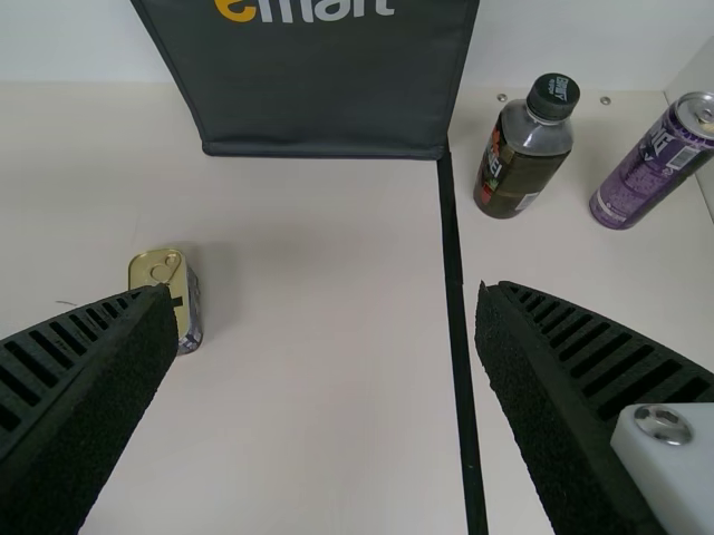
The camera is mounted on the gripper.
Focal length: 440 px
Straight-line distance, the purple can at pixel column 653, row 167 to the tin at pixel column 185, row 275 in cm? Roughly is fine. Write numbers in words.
Forty-seven centimetres

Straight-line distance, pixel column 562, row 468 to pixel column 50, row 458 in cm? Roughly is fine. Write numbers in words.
Eight centimetres

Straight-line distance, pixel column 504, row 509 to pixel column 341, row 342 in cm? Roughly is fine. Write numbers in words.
Twenty-one centimetres

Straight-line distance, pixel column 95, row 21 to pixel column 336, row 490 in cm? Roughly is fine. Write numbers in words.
Fifty-nine centimetres

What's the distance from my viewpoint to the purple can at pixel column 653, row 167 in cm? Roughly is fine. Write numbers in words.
Forty-two centimetres

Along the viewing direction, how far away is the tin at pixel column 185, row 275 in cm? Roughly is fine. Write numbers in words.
Forty-three centimetres

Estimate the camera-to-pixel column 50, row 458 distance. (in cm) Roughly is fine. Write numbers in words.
Six centimetres

